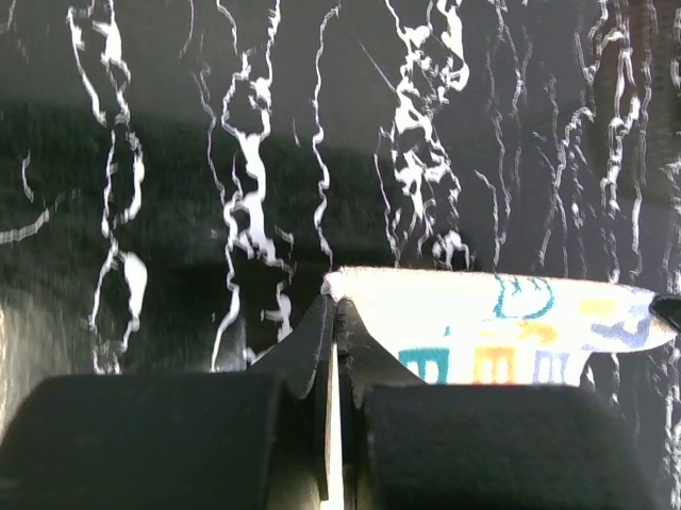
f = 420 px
point (x=450, y=360) distance to camera ... 23.0 centimeters.
camera depth of point (x=119, y=257) ... 17.4 centimeters.
point (x=576, y=427) vs point (x=192, y=131) farther ... Point (x=192, y=131).
depth of point (x=617, y=485) ... 2.9 centimeters.
point (x=492, y=292) camera distance ... 19.2 centimeters.
range to point (x=261, y=131) ... 20.3 centimeters.
